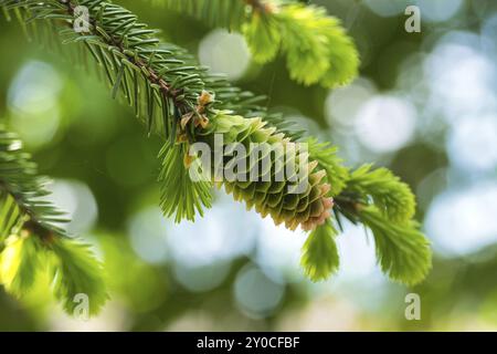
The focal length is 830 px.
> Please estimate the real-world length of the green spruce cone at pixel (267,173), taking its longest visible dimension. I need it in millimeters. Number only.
52
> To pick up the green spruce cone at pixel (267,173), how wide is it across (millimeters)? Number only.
26
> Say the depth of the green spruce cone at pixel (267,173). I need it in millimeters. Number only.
281
